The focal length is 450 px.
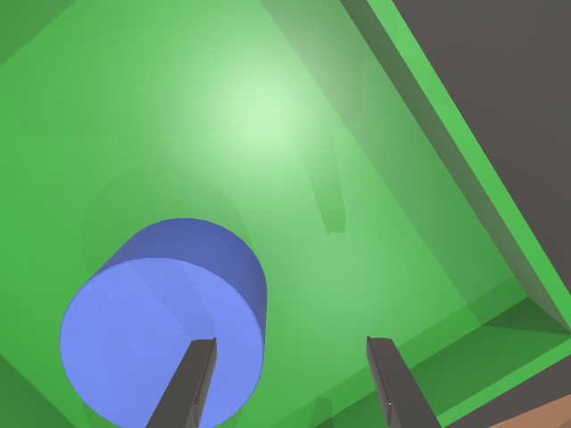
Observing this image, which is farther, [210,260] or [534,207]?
[534,207]

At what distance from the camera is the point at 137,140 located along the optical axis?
0.156 metres

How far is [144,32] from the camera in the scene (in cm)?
14.7

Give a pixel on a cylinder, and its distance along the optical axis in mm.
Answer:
(161,318), 129 mm

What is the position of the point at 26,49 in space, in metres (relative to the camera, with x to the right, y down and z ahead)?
(-0.085, -0.054, 0.148)

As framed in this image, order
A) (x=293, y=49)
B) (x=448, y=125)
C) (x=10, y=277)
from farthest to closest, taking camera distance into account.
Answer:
(x=10, y=277) > (x=293, y=49) > (x=448, y=125)

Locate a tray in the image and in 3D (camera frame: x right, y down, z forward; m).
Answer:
[281,171], at (-0.001, -0.015, 0.160)

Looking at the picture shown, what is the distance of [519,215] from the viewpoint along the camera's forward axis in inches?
5.34

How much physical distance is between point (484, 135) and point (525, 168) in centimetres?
2.1

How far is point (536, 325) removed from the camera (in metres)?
0.161

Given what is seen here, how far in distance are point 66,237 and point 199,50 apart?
8.3 centimetres

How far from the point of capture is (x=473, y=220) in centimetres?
16.6

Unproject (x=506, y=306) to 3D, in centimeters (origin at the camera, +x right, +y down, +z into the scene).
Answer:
(8.6, 3.6, 17.6)

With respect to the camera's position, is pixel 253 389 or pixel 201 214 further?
pixel 201 214

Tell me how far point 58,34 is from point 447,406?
0.181 m

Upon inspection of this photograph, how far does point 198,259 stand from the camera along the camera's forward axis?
0.130 m

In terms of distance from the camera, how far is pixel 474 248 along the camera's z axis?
16.9 centimetres

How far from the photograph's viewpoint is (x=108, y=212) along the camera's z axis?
16.3 centimetres

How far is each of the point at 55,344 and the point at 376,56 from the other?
0.162 meters
